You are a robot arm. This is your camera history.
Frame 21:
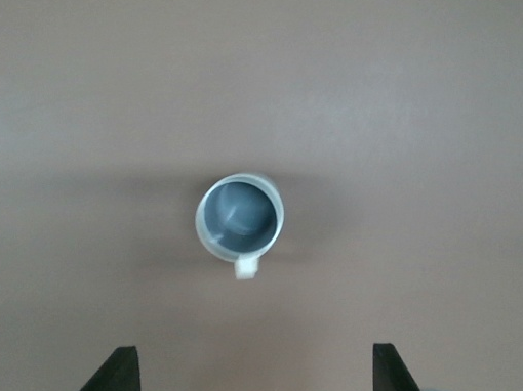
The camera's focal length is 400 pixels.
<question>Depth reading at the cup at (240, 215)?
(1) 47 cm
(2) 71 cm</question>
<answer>(1) 47 cm</answer>
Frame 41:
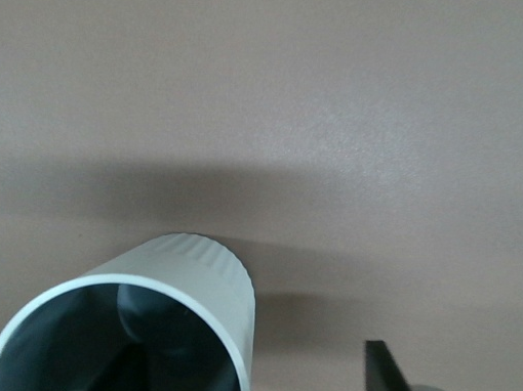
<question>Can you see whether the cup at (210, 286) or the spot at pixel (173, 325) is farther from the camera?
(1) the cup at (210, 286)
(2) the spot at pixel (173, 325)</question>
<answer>(2) the spot at pixel (173, 325)</answer>
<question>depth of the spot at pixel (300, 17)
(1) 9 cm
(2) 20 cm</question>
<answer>(2) 20 cm</answer>
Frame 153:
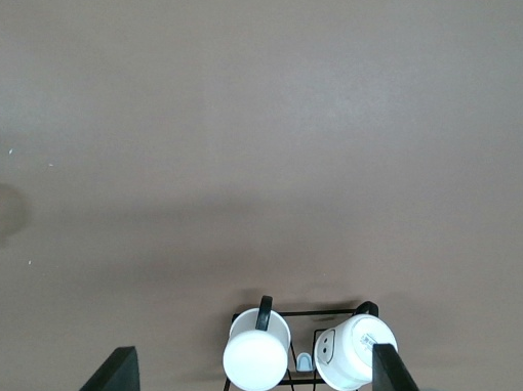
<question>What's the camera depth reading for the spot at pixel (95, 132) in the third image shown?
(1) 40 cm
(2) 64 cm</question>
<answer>(2) 64 cm</answer>
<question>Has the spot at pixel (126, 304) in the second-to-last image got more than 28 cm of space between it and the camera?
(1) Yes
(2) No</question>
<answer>(2) No</answer>
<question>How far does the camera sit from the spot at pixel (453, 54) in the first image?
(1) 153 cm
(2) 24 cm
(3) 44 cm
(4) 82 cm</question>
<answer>(3) 44 cm</answer>
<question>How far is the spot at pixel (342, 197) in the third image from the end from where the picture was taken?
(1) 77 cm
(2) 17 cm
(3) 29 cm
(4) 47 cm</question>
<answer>(4) 47 cm</answer>
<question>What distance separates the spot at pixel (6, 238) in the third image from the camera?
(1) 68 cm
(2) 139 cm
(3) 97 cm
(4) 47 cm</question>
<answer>(1) 68 cm</answer>
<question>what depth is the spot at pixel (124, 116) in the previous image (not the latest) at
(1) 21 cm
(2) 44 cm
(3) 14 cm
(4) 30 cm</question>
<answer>(1) 21 cm</answer>
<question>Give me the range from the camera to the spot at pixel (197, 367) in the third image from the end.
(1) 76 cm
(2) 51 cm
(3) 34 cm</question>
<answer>(2) 51 cm</answer>
